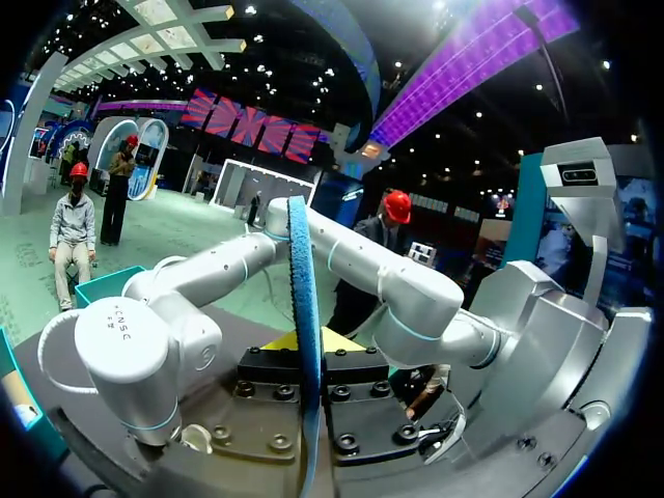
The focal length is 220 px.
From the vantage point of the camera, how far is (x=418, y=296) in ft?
1.081

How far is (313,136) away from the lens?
672.7cm

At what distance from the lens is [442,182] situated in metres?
6.127

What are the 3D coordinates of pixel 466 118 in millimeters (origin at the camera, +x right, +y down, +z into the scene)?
(3630, -3289, 3969)

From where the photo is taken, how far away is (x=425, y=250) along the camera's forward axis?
230.79 inches

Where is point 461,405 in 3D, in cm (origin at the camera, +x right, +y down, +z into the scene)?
(34.4, 39.1, 35.9)

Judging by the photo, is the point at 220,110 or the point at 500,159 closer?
the point at 500,159

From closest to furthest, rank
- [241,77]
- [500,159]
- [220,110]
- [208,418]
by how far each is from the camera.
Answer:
[208,418]
[500,159]
[241,77]
[220,110]

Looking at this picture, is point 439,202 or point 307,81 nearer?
point 307,81

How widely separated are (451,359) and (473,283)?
16.810 feet

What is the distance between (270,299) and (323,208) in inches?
173.74

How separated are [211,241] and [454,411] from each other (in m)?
4.975

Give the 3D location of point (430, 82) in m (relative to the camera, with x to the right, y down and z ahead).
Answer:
(2.244, -3.490, 3.224)

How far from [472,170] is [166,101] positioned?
1100.2 cm

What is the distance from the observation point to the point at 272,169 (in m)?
6.930

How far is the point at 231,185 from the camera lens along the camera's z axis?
22.853 ft

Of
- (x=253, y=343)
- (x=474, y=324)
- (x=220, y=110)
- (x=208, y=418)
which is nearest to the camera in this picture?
(x=474, y=324)

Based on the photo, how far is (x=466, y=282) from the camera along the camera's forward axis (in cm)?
442.8

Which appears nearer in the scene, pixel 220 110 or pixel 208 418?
pixel 208 418

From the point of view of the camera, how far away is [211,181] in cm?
676.5

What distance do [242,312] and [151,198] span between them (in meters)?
5.831

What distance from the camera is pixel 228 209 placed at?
7136 millimetres

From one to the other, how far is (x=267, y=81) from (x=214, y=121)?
2.331 m
